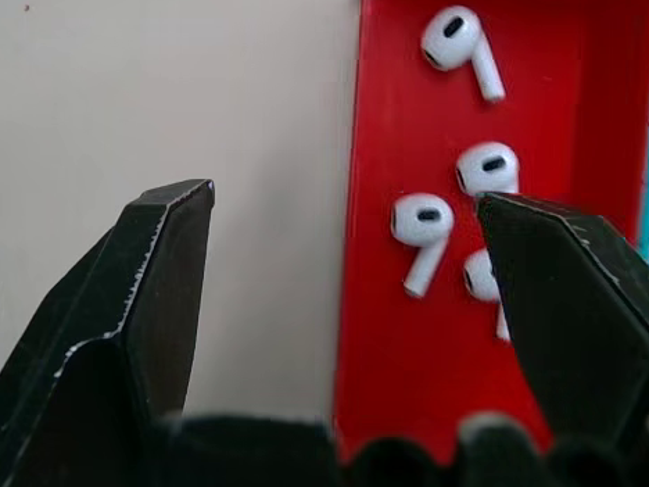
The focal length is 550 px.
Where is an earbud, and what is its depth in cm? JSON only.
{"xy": [455, 39], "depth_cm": 15.1}
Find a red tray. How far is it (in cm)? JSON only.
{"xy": [569, 24], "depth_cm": 16.5}
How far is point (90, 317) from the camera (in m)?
0.061
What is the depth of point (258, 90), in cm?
16.1
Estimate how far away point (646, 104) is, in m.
0.145
